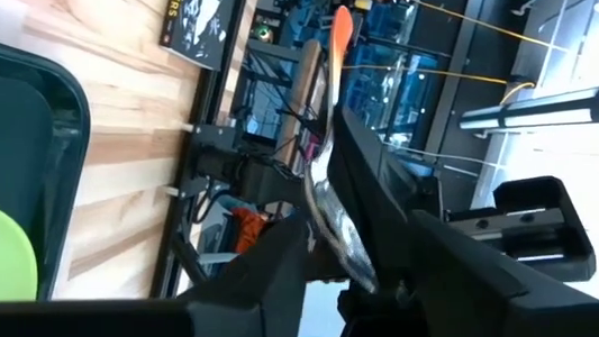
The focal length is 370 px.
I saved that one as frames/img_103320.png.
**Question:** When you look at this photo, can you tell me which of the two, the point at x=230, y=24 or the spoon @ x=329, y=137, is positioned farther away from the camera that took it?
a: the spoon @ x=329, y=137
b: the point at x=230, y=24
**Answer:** b

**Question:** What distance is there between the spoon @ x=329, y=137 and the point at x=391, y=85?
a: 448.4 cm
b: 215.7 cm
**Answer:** a

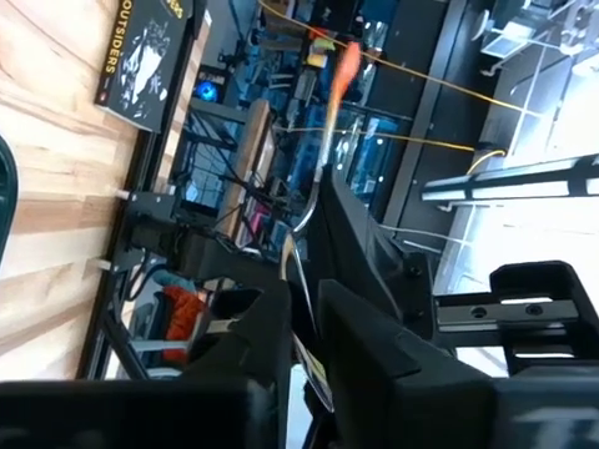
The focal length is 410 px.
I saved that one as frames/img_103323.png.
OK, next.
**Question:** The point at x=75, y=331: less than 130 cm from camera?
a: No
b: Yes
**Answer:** b

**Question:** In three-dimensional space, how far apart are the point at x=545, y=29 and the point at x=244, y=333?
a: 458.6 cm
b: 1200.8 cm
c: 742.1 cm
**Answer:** a

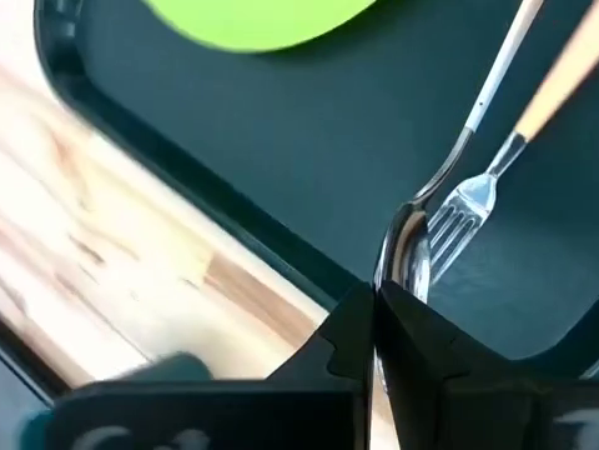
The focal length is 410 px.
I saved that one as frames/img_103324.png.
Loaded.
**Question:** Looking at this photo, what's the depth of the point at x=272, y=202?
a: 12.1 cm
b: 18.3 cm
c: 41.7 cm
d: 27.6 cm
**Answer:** d

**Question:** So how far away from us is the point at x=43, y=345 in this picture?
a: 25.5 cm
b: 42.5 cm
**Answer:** b

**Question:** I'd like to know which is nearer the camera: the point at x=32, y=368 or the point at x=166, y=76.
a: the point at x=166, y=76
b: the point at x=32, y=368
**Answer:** a

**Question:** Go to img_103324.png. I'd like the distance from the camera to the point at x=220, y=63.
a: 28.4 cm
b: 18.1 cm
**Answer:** a

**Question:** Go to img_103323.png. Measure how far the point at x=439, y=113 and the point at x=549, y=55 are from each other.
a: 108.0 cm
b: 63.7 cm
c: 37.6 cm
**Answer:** a

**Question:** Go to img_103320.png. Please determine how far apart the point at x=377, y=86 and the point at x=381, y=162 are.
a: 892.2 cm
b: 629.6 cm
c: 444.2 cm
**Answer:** c

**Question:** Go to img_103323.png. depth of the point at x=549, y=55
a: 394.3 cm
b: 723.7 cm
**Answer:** a

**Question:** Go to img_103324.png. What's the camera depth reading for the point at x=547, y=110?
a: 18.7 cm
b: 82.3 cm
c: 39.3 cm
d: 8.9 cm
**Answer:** a

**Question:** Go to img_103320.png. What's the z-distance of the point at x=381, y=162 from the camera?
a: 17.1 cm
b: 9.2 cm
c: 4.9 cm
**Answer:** a

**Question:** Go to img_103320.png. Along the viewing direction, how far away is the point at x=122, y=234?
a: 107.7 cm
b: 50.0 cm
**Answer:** b

